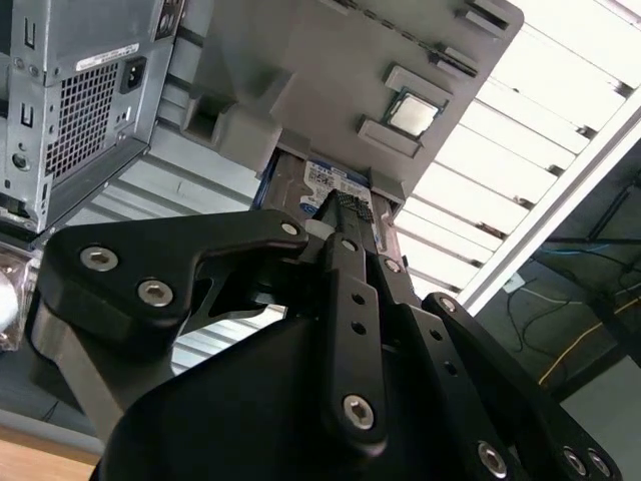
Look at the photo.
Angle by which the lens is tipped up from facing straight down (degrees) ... 32
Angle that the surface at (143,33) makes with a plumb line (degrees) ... 0
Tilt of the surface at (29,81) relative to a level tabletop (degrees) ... 5
